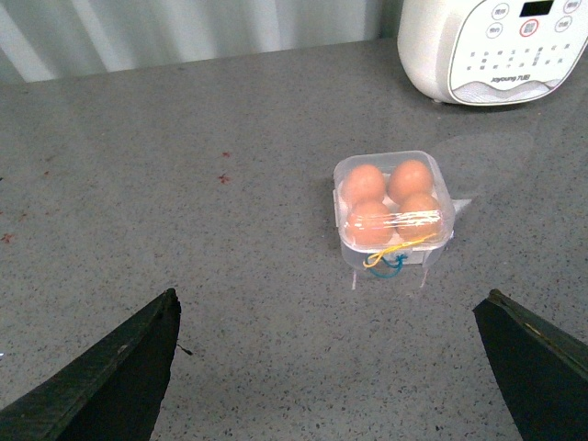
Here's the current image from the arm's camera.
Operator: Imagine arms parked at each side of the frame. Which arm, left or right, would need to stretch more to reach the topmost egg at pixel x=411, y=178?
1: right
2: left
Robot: 2: left
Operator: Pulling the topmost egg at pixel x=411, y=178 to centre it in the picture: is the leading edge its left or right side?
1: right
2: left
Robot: 2: left
